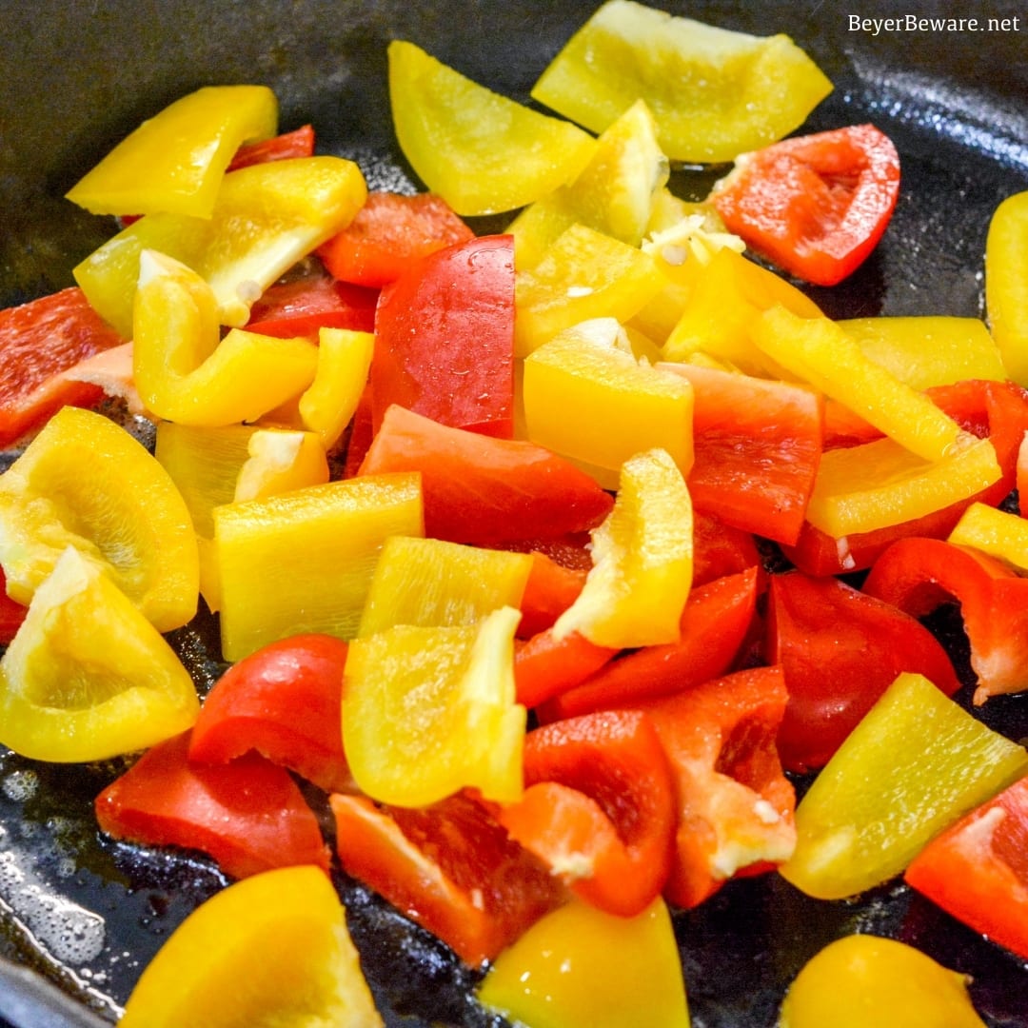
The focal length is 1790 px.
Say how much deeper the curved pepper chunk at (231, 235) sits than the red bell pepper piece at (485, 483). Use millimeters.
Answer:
45 millimeters.
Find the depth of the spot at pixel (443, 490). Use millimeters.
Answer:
Around 262 millimeters.
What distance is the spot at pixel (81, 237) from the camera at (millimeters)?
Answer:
The depth is 320 millimeters.
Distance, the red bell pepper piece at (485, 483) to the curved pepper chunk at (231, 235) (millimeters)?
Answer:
approx 76 millimeters
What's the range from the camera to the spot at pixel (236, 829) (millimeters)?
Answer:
244 millimeters or so.
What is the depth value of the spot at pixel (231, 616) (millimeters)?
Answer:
It's 260 millimeters away.
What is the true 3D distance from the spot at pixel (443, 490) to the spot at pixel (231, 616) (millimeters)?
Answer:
Looks like 36 millimeters.
